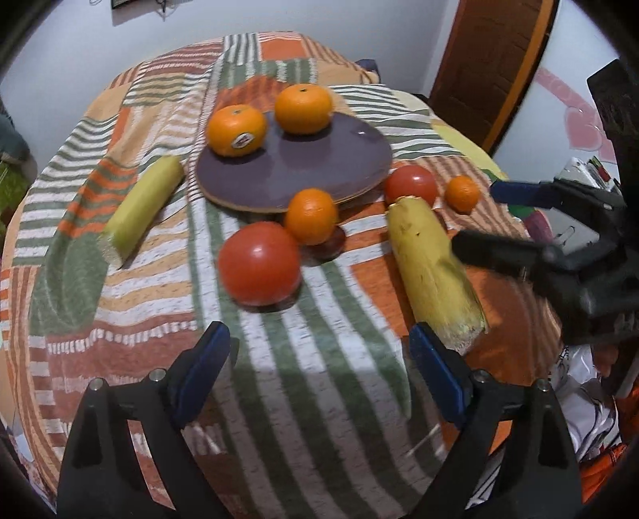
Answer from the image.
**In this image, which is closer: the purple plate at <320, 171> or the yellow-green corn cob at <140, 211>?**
the yellow-green corn cob

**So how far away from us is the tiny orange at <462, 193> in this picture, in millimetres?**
206 millimetres

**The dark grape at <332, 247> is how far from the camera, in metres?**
0.163 metres

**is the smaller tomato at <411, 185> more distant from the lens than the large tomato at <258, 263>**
yep

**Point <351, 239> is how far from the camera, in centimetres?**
18.0 centimetres

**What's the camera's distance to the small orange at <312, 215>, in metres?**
0.137 metres

